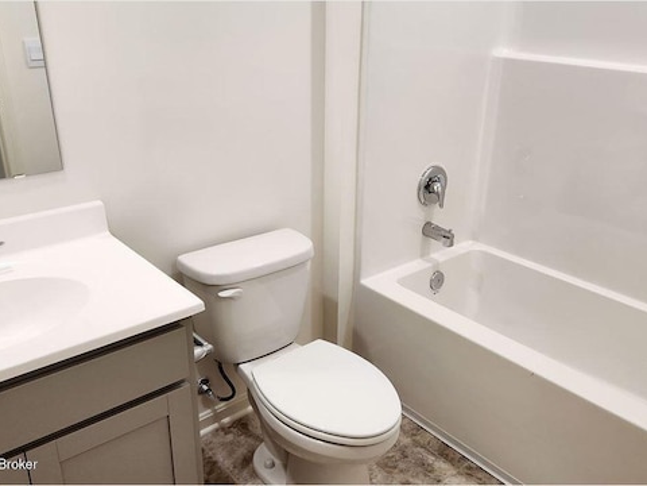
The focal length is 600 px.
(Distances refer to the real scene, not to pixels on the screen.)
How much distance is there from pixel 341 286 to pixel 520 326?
2.56 feet

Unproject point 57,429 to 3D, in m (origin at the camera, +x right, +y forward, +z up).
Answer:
(-0.52, 1.17, -0.36)

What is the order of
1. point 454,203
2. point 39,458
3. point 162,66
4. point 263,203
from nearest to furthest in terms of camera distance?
point 39,458 → point 162,66 → point 263,203 → point 454,203

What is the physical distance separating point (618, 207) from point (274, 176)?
118 cm

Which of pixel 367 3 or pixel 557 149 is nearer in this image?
pixel 367 3

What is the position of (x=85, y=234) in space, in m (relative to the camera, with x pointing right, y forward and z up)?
(-0.62, 1.57, 0.02)

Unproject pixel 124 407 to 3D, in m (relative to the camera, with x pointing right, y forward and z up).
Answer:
(-0.42, 1.26, -0.34)

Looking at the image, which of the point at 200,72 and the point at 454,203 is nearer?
the point at 200,72

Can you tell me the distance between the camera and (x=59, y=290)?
1.40 meters

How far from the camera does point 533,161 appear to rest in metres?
2.25

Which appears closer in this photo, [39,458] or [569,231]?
[39,458]

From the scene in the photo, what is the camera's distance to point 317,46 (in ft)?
6.07

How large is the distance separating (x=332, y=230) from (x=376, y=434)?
0.76 m

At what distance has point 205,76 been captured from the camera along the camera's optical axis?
5.46 feet

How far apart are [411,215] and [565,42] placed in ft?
2.67

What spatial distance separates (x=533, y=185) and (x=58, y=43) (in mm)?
1677

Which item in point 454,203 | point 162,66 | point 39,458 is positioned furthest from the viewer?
point 454,203

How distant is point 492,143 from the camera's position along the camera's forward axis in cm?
235

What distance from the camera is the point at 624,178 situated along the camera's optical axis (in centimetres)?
199

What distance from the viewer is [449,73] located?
2.10 m

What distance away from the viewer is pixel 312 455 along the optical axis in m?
1.54

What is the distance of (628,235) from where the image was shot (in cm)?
202

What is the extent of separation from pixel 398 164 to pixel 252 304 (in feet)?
2.39
